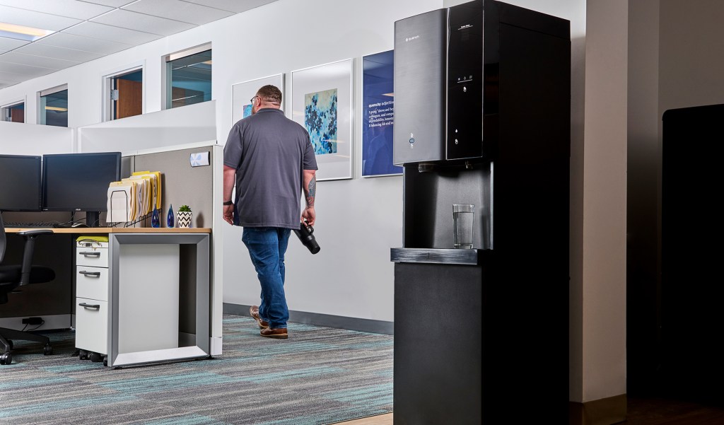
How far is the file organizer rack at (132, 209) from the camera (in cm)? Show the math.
Endpoints: (107, 206), (152, 206)
Actual span ≈ 23.3 cm
Span in pixels = 152 − 107 = 45 px
Focal length ≈ 740 px
Depth = focal length × actual span ÷ span in pixels = 740 × 23.3 ÷ 45 = 383.2 cm
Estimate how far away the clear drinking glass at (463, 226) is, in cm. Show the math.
Endpoints: (463, 203), (463, 248)
Actual span ≈ 12.7 cm
Span in pixels = 248 − 203 = 45 px
Depth = focal length × actual span ÷ span in pixels = 740 × 12.7 ÷ 45 = 208.8 cm
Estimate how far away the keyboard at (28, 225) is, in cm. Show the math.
Endpoints: (5, 225), (58, 225)
Actual span ≈ 31.5 cm
Span in pixels = 58 − 5 = 53 px
Depth = focal length × actual span ÷ span in pixels = 740 × 31.5 ÷ 53 = 439.8 cm
